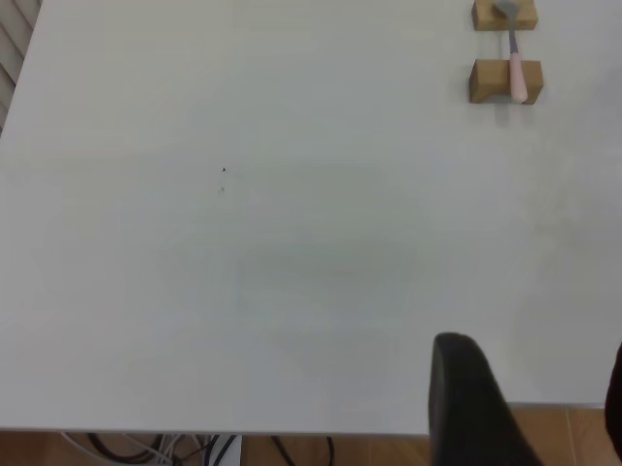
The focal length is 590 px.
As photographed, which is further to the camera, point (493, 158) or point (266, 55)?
point (266, 55)

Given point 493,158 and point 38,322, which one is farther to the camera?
point 493,158

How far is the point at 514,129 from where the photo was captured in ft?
1.829

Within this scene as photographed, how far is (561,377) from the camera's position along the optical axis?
0.459 m

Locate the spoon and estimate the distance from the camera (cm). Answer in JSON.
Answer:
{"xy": [514, 60], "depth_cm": 54.7}

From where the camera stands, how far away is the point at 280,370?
46.7 centimetres

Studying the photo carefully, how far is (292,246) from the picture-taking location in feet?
1.680

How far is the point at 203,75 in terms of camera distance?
59.5 cm

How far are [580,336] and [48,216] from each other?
459 millimetres

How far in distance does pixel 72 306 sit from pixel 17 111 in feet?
0.717

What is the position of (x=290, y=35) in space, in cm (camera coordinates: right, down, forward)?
(-2.8, -21.1, 61.5)

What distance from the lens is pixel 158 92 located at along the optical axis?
58.7cm

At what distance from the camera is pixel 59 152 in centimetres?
56.0

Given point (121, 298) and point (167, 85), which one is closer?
point (121, 298)

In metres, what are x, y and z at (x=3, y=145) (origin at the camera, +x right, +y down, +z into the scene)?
(-0.295, -0.090, 0.565)

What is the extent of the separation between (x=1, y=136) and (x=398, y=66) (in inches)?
15.26

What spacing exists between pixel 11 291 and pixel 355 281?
0.941 feet

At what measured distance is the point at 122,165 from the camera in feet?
1.811
